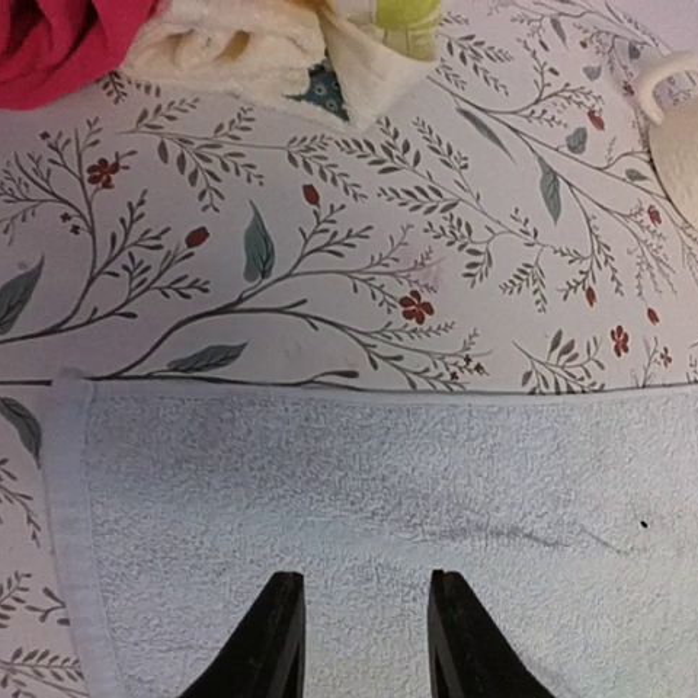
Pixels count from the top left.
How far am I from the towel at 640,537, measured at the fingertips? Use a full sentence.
From the end effector fingertips to the towel at 640,537 it is 21.4 cm.

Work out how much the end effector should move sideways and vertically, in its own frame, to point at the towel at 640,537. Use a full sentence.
The in-plane displacement from the gripper axis to the towel at 640,537 amounts to 15.2 cm right and 11.1 cm down.

